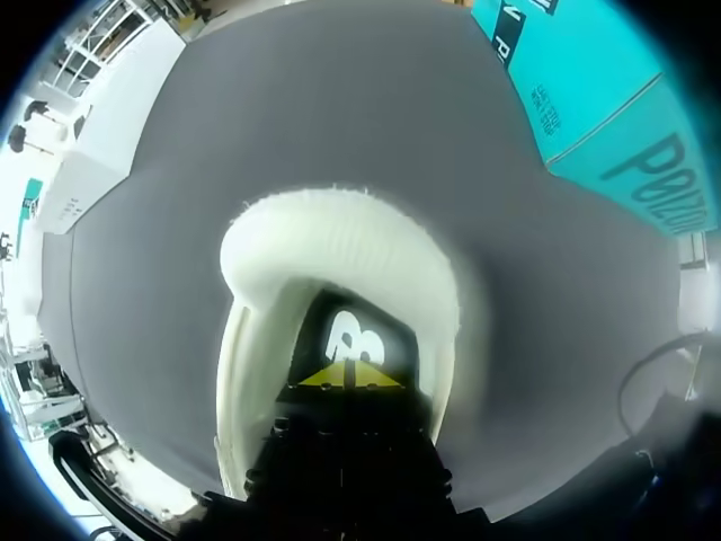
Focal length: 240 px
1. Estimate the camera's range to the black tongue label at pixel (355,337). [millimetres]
88 millimetres
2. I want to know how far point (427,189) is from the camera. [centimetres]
14 centimetres
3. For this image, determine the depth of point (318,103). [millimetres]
152 millimetres
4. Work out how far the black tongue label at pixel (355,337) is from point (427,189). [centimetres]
11 centimetres
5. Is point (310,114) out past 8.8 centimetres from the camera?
yep
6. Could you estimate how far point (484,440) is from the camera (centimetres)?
13 centimetres
